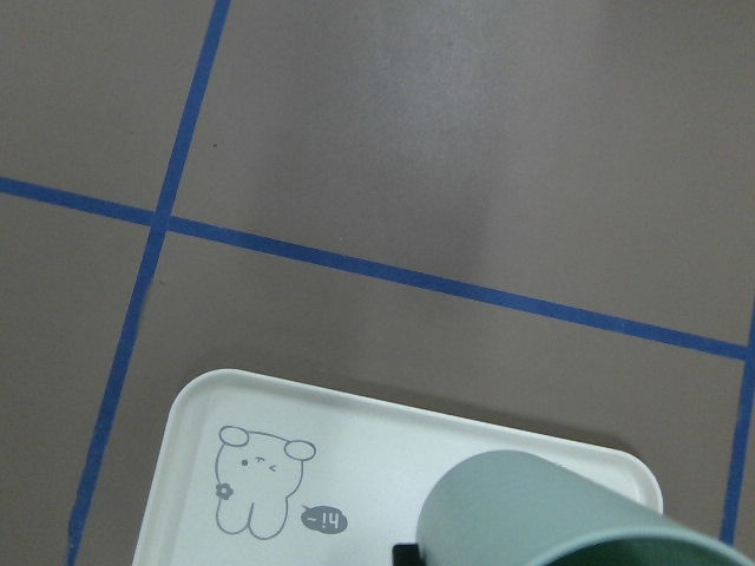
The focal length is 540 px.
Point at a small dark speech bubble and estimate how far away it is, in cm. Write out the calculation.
Location: (323, 519)
Edges: (301, 520), (346, 520)
Apparent size = 346 - 301 = 45 px
Actual size: about 2.7 cm
Distance from the camera = focal length * actual size / apparent size = 540 * 2.7 / 45 = 32.4 cm
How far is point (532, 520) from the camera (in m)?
0.147
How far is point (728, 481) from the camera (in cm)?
35.5
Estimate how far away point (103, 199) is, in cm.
34.5
